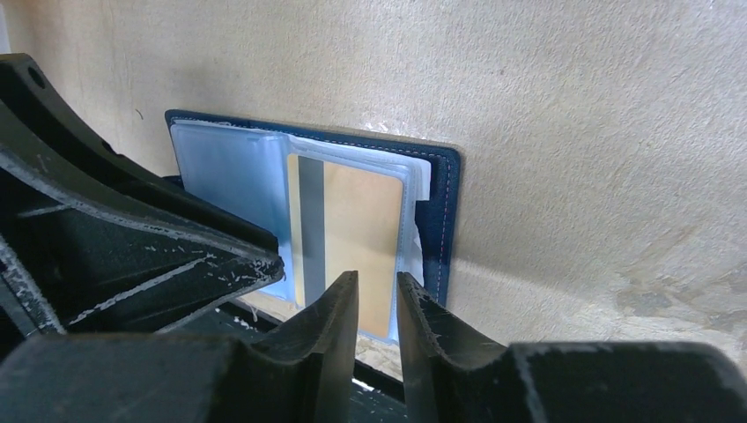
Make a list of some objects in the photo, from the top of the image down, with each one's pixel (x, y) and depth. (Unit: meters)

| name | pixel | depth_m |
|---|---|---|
| blue wallet | [434, 218] | 0.153 |
| beige card | [343, 218] | 0.169 |

